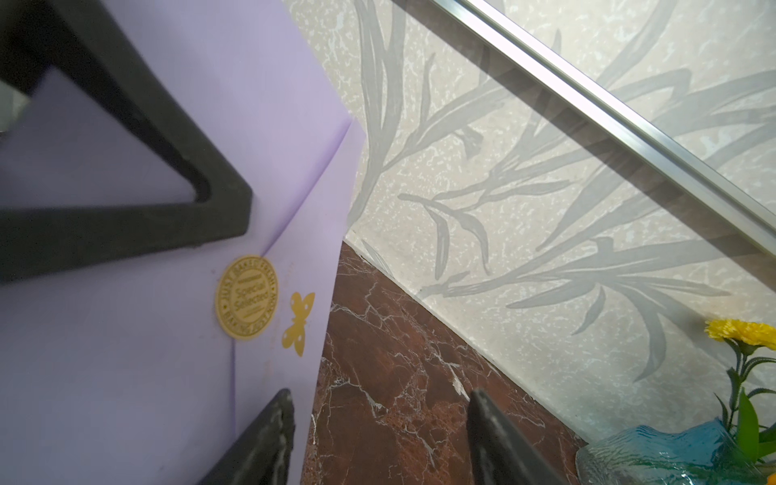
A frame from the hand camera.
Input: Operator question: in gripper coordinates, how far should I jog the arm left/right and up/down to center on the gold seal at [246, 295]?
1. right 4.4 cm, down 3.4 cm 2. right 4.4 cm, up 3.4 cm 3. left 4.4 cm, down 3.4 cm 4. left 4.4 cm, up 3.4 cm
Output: 4
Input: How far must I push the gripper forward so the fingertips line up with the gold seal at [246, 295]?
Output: 1.0 cm
